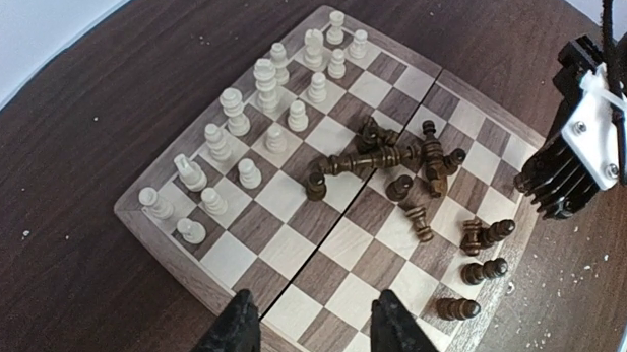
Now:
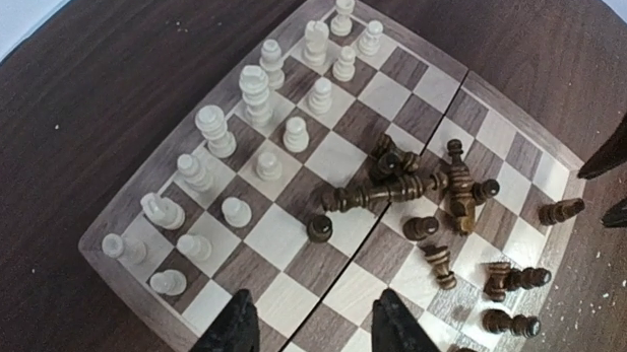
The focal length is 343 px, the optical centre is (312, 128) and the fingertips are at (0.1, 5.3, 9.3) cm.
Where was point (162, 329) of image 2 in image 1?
[181, 274]
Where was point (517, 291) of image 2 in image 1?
[491, 250]
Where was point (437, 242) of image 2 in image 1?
[416, 203]
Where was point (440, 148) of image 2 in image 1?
[417, 129]
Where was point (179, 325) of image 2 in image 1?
[197, 270]
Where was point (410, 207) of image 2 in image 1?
[391, 174]
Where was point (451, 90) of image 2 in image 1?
[427, 84]
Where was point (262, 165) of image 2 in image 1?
[270, 137]
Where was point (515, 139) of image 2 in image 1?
[484, 123]
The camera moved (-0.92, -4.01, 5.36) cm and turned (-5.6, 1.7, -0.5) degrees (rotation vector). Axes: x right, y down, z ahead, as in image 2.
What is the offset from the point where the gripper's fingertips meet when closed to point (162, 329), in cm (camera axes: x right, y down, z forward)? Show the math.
In image 1: (181, 274)
Lens distortion: too large to triangulate
Depth ≈ 16.9 cm
Right of the camera ≈ -9.0 cm
Down from the camera ≈ 12.1 cm
From the fingertips = (right, down, depth) − fingertips = (-9.0, 12.1, 16.9) − (0.1, 5.3, 9.3) = (-9.1, 6.8, 7.6) cm
If I closed now, would that point be between the fingertips? no
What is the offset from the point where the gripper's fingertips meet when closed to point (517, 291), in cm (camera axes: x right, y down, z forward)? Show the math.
In image 1: (491, 250)
Lens distortion: too large to triangulate
Depth ≈ 19.0 cm
Right of the camera ≈ 14.2 cm
Down from the camera ≈ 11.3 cm
From the fingertips = (right, down, depth) − fingertips = (14.2, 11.3, 19.0) − (0.1, 5.3, 9.3) = (14.1, 6.0, 9.7) cm
If I closed now, would that point be between the fingertips? no
